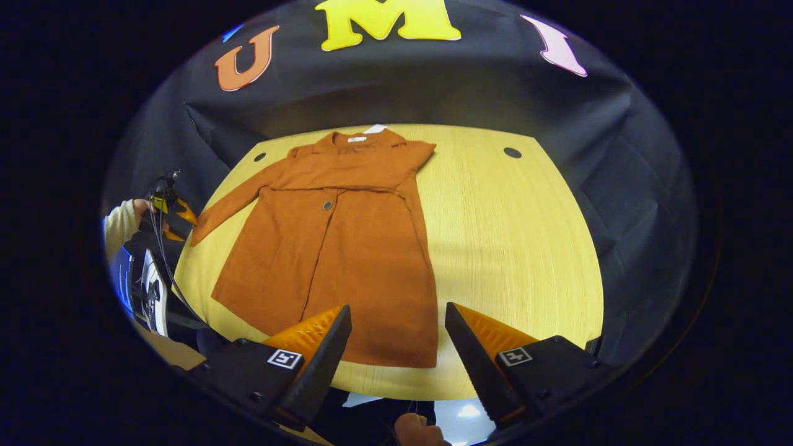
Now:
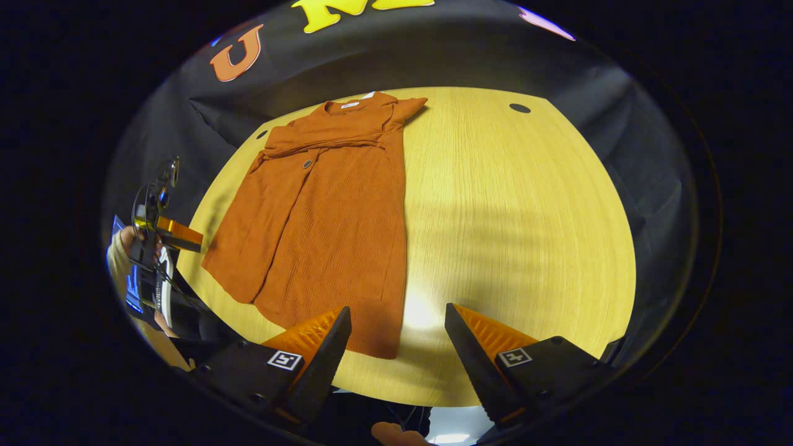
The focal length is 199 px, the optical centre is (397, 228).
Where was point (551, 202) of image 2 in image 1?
[536, 247]
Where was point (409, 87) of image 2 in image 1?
[412, 122]
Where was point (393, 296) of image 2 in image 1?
[428, 326]
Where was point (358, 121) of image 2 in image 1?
[372, 163]
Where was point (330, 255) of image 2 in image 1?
[370, 297]
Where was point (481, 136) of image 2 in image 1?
[482, 187]
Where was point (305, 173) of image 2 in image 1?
[327, 215]
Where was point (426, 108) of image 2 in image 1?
[434, 153]
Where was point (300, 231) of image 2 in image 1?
[335, 275]
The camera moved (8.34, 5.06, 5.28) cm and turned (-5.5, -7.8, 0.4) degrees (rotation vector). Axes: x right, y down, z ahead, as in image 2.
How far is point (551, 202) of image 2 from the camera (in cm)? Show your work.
In image 1: (536, 247)
Lens distortion: too large to triangulate
Depth ≈ 21.5 cm
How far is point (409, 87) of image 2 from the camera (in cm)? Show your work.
In image 1: (412, 122)
Lens distortion: too large to triangulate
Depth ≈ 46.8 cm
